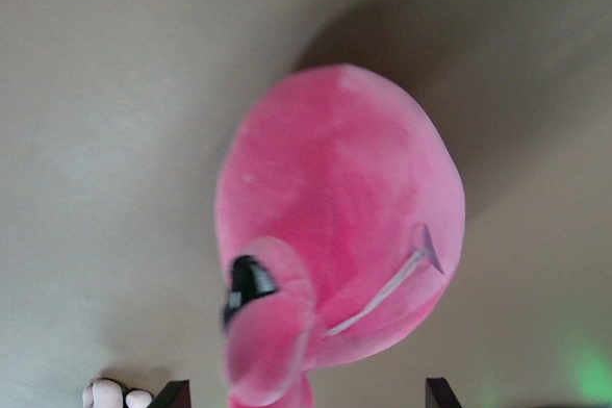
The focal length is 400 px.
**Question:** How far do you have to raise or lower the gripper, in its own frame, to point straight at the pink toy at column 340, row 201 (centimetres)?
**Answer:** up 7.4 cm

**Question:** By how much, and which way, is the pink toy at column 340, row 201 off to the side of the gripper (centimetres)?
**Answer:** right 1.4 cm

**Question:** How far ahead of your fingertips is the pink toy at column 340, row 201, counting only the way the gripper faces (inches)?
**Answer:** 1.4 in

